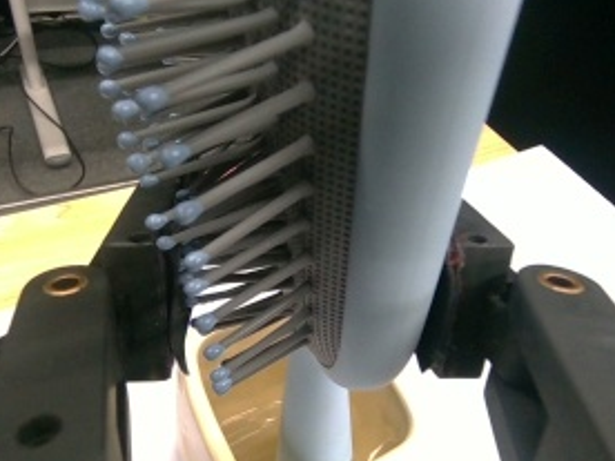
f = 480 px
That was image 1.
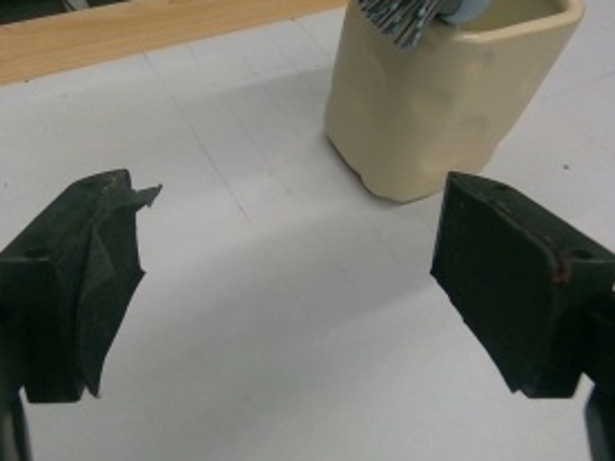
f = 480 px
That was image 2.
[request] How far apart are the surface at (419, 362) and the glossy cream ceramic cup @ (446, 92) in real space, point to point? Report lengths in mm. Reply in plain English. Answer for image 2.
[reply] Roughly 121 mm.
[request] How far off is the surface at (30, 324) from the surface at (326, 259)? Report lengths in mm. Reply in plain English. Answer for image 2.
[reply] roughly 187 mm
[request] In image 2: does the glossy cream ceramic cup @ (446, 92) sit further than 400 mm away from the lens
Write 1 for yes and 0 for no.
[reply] 0
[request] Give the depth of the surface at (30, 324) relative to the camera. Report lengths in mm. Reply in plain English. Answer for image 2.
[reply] The depth is 73 mm.
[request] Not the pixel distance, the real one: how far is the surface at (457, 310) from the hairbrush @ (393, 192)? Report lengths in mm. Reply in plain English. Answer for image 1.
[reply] Around 33 mm, point to point.
